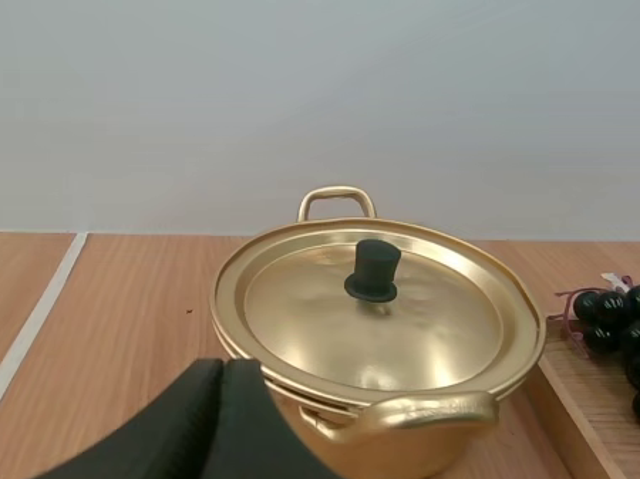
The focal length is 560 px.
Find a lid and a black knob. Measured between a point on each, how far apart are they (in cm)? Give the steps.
Lid: pixel (363, 310), depth: about 27.2 cm
Black knob: pixel (379, 257), depth: about 27.4 cm
Gap in the image plane: about 2.7 cm
Depth gap = 27.4 - 27.2 = 0.2 cm
Total distance = sqrt(gap in the image plane^2 + depth gap^2) = sqrt(2.7^2 + 0.2^2) = 2.7 cm
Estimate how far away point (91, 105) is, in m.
0.435
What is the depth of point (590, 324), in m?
0.339
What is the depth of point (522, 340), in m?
0.262
